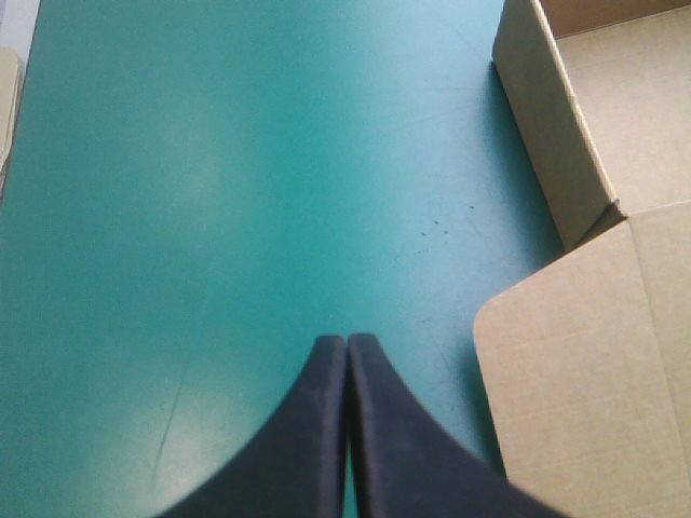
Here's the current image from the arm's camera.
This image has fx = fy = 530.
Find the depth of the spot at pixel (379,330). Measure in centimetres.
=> 38.2 centimetres
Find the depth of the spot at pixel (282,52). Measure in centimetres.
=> 48.1 centimetres
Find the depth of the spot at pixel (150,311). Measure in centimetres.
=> 41.2 centimetres
